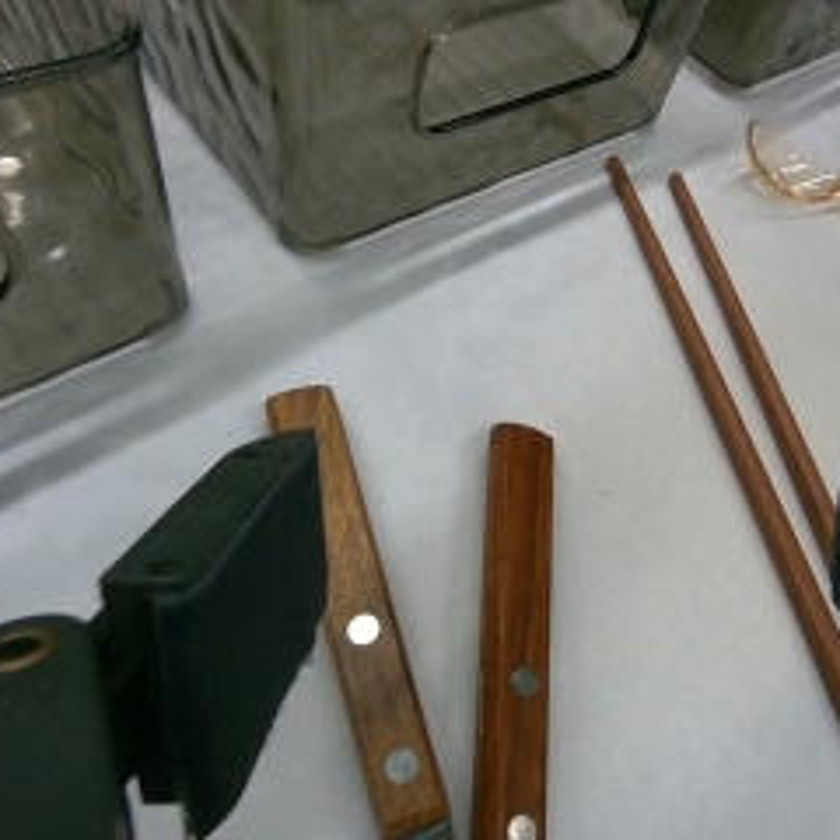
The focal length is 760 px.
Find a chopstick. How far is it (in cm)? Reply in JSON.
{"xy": [771, 393], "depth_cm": 21.6}
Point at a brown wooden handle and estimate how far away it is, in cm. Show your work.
Location: (519, 488)
Opposite edges: (482, 631), (548, 633)
Apparent span = √((548 − 482)² + (633 − 631)²) = 66 px
True span ≈ 1.4 cm
Depth = focal length × true span ÷ apparent span = 760 × 1.4 ÷ 66 = 16.1 cm
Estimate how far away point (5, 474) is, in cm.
16.2
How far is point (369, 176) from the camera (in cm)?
19.8
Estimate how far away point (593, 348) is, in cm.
21.5
